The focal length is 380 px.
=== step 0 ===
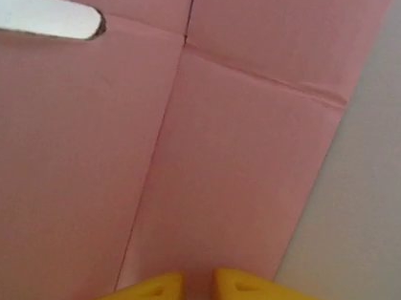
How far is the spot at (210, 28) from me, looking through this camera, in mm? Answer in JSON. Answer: {"value_mm": 77}
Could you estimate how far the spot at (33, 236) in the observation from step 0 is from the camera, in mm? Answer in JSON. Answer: {"value_mm": 62}
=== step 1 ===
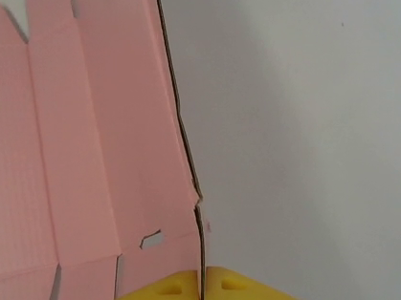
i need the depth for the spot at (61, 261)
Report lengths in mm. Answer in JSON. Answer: {"value_mm": 201}
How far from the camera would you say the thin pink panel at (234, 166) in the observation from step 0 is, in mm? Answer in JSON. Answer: {"value_mm": 83}
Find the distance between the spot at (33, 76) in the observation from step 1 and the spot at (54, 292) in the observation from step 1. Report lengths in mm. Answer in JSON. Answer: {"value_mm": 125}
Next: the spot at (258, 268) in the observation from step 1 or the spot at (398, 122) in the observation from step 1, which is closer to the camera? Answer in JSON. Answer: {"value": "spot at (258, 268) in the observation from step 1"}
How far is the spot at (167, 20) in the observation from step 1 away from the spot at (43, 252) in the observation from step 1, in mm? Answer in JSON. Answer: {"value_mm": 182}
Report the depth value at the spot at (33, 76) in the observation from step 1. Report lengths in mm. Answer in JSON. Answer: {"value_mm": 223}
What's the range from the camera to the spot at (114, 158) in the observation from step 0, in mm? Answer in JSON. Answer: {"value_mm": 74}
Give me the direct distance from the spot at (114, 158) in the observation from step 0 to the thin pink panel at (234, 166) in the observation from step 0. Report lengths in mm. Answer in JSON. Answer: {"value_mm": 26}
